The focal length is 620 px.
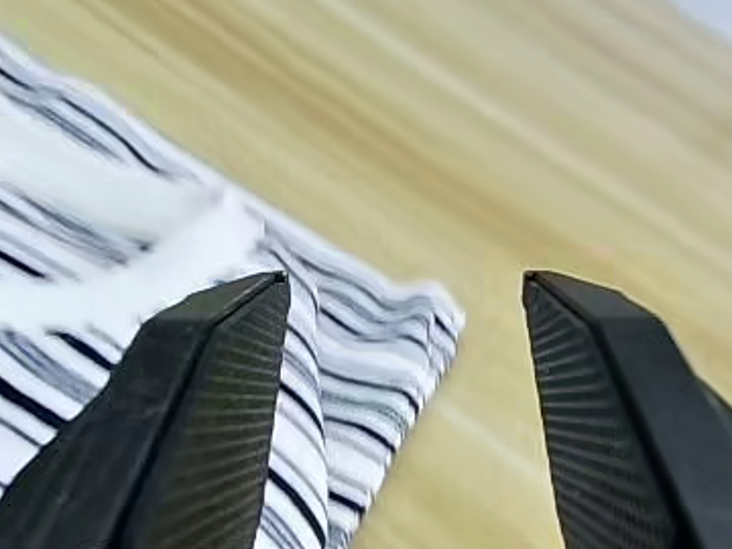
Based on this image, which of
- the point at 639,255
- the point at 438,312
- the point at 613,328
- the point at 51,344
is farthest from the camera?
the point at 639,255

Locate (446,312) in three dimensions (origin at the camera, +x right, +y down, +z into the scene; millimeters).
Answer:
(30, 14, 226)

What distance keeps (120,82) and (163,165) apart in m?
0.05

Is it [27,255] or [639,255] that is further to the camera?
[639,255]

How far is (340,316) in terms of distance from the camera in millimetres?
206

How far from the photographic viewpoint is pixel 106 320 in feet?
0.58

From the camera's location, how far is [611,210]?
0.32 metres

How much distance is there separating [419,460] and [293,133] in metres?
0.15

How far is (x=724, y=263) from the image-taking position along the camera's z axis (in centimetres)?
33.2

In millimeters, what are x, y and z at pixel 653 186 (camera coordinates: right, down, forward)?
(175, -54, 361)

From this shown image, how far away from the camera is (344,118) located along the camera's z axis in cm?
28.8

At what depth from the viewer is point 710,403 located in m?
0.06

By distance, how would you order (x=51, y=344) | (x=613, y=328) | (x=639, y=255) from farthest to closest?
(x=639, y=255) → (x=51, y=344) → (x=613, y=328)

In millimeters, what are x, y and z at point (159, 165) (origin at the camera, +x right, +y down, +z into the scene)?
(-71, -38, 220)

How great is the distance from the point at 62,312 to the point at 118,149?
7.0 cm

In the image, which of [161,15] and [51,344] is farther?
[161,15]

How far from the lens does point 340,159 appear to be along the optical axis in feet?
0.88

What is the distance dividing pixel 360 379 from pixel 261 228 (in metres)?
0.07

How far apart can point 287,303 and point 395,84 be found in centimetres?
24.7

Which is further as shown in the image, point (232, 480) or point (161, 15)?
point (161, 15)

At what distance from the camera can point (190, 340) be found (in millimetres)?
74

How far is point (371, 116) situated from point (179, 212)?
125 millimetres

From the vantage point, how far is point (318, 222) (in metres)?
0.23
